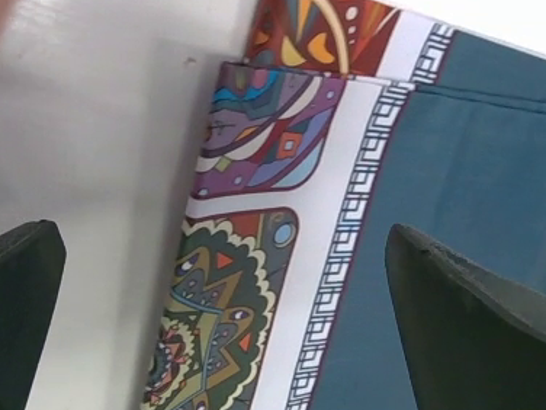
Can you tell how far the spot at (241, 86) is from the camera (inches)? The camera is 6.4in from the spot at (241, 86).
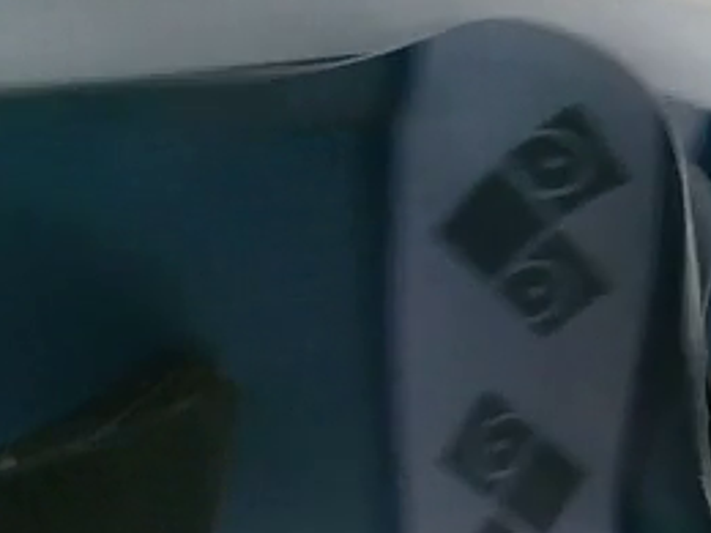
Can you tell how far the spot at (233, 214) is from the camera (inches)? The camera is 5.6in from the spot at (233, 214).
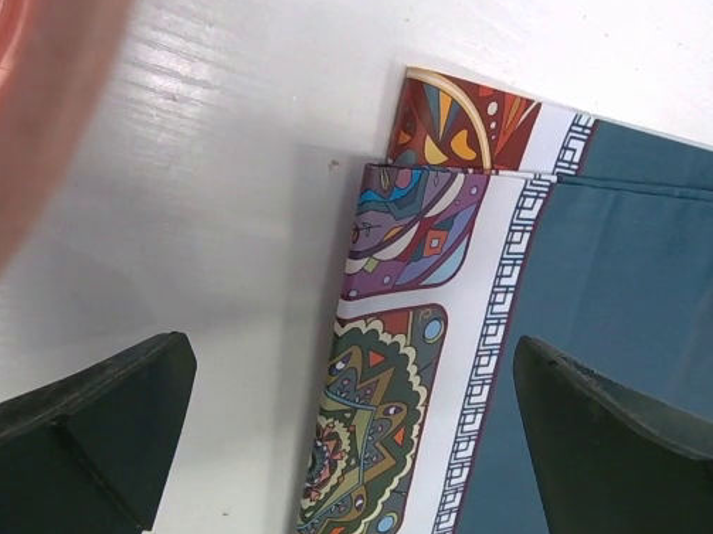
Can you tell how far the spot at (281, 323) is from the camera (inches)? The camera is 6.9in from the spot at (281, 323).
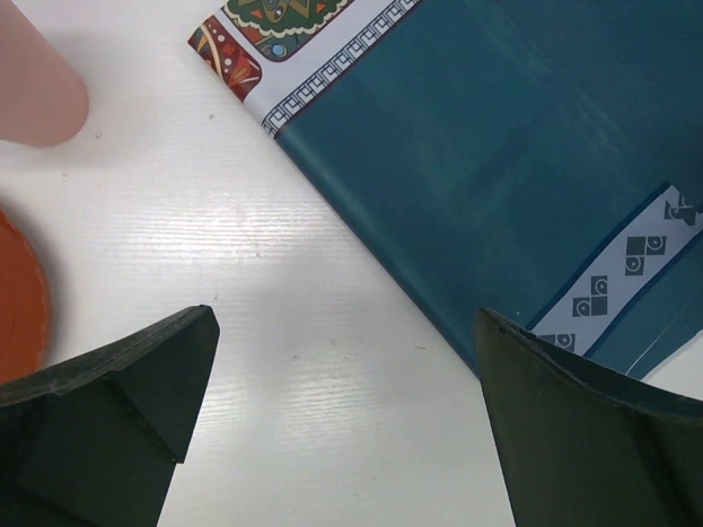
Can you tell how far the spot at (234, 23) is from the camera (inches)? The camera is 11.8in from the spot at (234, 23).
